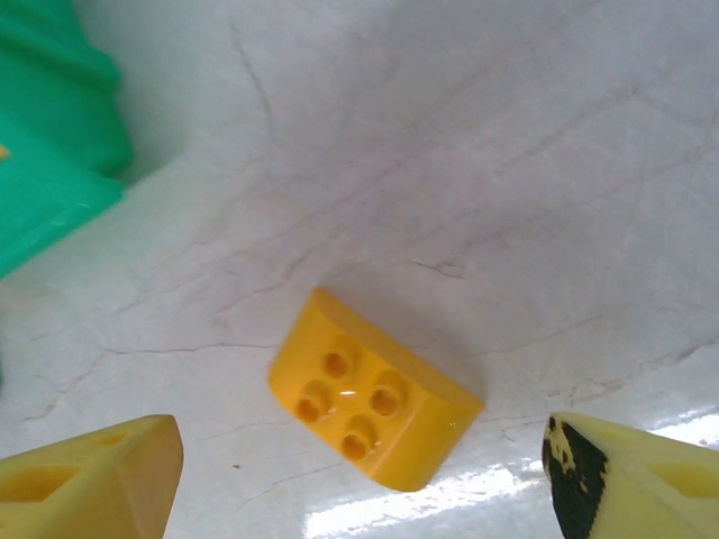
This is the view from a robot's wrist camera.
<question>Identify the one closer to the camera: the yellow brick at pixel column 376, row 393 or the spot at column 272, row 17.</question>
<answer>The yellow brick at pixel column 376, row 393, I think.</answer>
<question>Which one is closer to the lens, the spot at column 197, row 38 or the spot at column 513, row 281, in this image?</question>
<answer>The spot at column 513, row 281 is nearer.</answer>
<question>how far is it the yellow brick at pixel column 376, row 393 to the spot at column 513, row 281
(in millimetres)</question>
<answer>It's about 49 mm.</answer>
